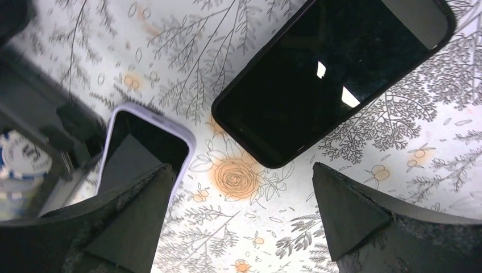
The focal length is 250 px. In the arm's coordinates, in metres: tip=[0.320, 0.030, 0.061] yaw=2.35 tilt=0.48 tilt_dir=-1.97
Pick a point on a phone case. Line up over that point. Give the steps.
Phone case: pixel (54, 120)
Spot straight below the gripper: (254, 138)
Offset right in the image: about -0.158 m
Offset up in the image: about 0.011 m
Image right, in the arm's axes = (cos(yaw), sin(yaw)) = (cos(2.35), sin(2.35)) = (-0.703, 0.711)
Image up, in the arm's axes = (-sin(yaw), cos(yaw)) = (-0.711, -0.703)
Move = offset right * image right + offset up * image up = -0.158 * (-0.703, 0.711) + 0.011 * (-0.711, -0.703) = (0.103, -0.120) m
Goal = tip + move = (0.320, 0.030) + (0.103, -0.120) = (0.423, -0.090) m
Distance to move = sqrt(0.103^2 + (-0.120)^2) = 0.158 m
Already lined up (within 0.02 m)? 0.158 >= 0.02, so no
